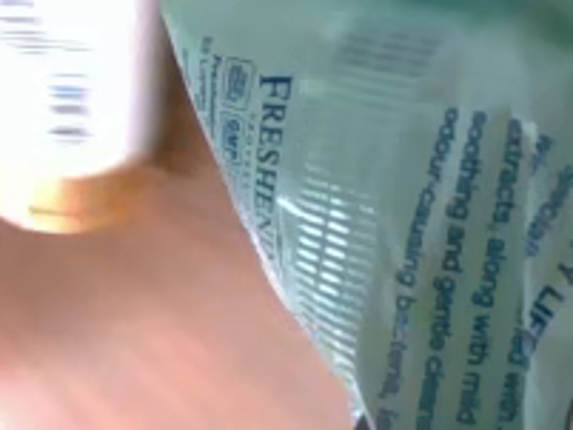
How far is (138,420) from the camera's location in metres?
0.45

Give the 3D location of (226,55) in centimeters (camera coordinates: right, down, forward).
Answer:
(-0.6, -1.6, 9.3)

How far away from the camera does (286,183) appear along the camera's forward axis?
0.09 meters

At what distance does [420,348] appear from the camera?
0.236 ft

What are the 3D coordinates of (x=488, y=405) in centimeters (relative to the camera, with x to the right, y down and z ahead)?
(1.5, 1.4, 6.9)

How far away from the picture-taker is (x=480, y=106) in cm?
7.4

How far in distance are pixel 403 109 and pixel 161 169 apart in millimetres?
249

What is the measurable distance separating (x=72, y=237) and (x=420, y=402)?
396mm

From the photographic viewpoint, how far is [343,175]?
0.08 metres

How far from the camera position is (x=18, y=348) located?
65.6cm

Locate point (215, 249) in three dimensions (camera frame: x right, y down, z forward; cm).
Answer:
(-2.0, 1.0, 29.9)

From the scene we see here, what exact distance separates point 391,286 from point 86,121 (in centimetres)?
20.7

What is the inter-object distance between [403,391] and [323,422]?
0.657ft

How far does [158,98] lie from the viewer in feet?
0.93

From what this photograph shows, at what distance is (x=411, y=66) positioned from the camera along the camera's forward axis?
0.08 metres

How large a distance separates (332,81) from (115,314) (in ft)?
1.17

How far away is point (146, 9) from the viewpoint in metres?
0.25

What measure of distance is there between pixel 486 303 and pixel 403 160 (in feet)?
0.05
